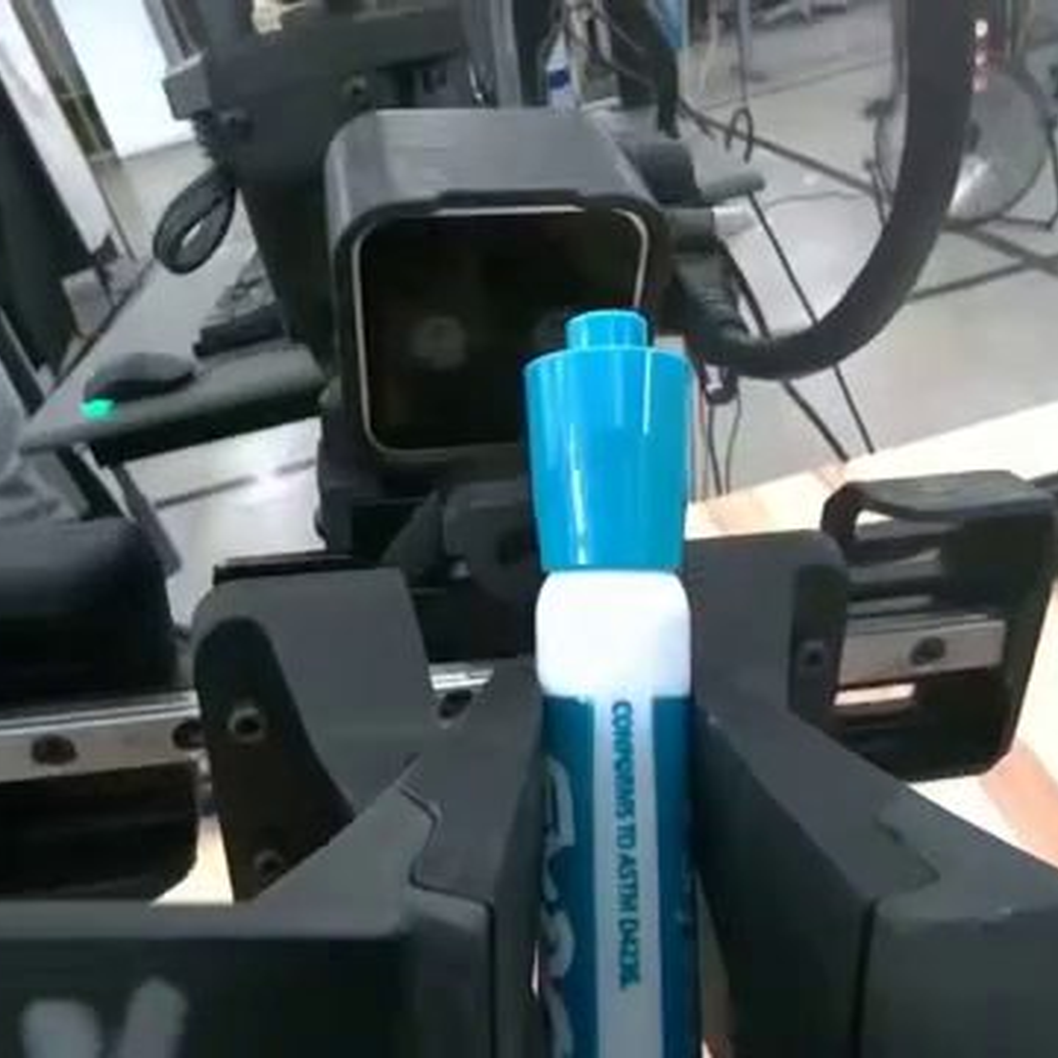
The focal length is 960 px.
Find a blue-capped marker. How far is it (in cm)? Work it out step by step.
Pixel: (606, 392)
Edge pixels: (543, 686), (690, 684)
Span in the image = sqrt((690 - 543)^2 + (686 - 684)^2) = 147 px
Actual span ≈ 1.4 cm
Depth = focal length * actual span / span in the image = 960 * 1.4 / 147 = 9.1 cm
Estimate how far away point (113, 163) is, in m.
3.762
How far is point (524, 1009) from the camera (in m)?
0.078
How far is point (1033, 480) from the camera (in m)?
0.610
